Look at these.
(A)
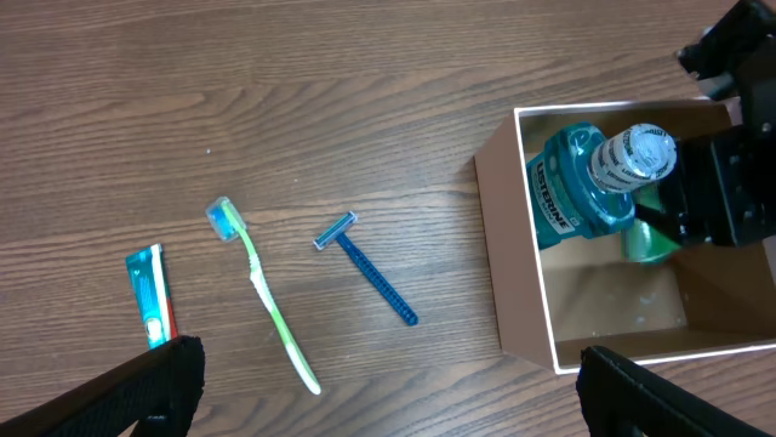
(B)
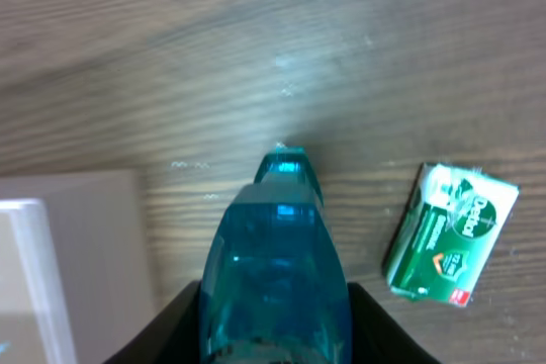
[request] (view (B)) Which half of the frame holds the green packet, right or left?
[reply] right
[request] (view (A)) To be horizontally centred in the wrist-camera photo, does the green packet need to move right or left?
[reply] right
